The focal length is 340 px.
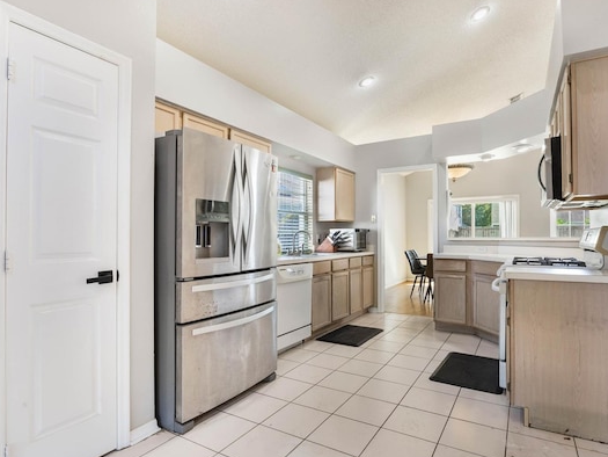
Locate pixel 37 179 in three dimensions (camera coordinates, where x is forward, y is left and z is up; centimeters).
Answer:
(166, 122, 22)

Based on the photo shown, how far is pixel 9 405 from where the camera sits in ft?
5.09

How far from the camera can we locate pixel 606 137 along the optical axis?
72.1 inches

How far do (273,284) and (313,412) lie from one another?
982mm

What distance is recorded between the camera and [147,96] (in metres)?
2.14

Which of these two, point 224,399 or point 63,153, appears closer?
point 63,153

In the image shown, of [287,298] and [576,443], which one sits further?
[287,298]

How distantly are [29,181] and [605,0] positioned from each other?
303 centimetres

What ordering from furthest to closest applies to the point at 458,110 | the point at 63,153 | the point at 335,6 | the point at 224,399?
the point at 458,110
the point at 335,6
the point at 224,399
the point at 63,153

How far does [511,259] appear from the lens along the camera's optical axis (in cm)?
338

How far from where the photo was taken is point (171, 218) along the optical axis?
2173 millimetres

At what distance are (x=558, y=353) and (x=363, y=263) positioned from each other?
9.65ft

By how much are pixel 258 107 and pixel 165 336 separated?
2.32 metres

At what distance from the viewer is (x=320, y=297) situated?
3.89 m

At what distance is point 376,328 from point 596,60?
3.31 metres

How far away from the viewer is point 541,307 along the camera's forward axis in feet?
6.54

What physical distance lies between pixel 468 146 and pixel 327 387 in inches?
134

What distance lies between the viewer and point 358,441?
75.1 inches

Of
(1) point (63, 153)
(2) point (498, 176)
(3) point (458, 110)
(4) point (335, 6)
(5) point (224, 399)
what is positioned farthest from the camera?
(2) point (498, 176)

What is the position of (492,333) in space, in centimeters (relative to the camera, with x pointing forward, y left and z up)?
(358, -204, -113)

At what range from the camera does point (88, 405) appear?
5.95 feet

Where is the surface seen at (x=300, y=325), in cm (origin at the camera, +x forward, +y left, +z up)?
(356, 3, -101)

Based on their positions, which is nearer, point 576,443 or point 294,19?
point 576,443
